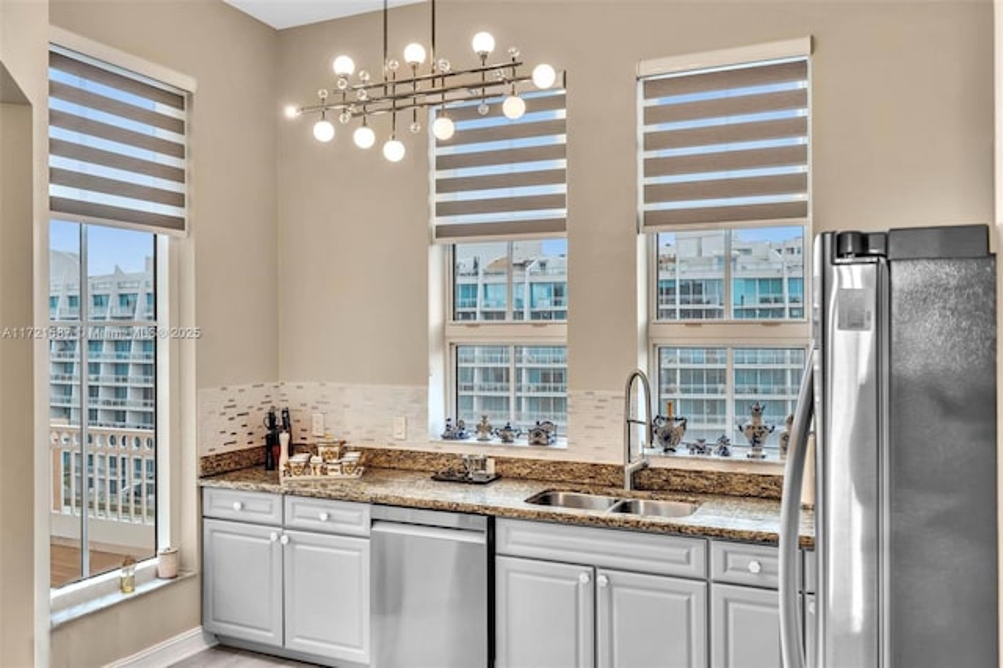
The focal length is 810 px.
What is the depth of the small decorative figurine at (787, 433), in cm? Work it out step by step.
Endpoints: (789, 414), (781, 458)
Actual span ≈ 18.4 cm
Span in the image = √((789 − 781)² + (458 − 414)²) = 45 px
Depth = focal length × actual span ÷ span in the image = 810 × 18.4 ÷ 45 = 331.2 cm
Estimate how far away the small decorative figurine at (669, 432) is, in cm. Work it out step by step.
Endpoints: (669, 416), (669, 452)
Actual span ≈ 16.0 cm
Span in the image = 452 − 416 = 36 px
Depth = focal length × actual span ÷ span in the image = 810 × 16.0 ÷ 36 = 360.0 cm
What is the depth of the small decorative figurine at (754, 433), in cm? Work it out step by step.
Endpoints: (750, 409), (765, 455)
Actual span ≈ 20.9 cm
Span in the image = √((765 − 750)² + (455 − 409)²) = 48 px
Depth = focal length × actual span ÷ span in the image = 810 × 20.9 ÷ 48 = 352.7 cm
